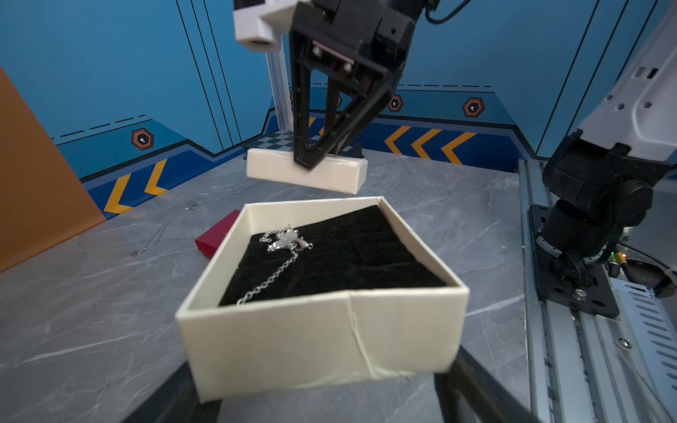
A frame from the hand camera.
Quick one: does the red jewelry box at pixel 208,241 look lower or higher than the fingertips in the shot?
higher
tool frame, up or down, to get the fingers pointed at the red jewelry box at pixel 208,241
down
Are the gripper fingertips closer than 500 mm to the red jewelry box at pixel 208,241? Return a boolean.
true
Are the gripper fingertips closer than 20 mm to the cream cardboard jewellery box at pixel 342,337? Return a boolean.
false
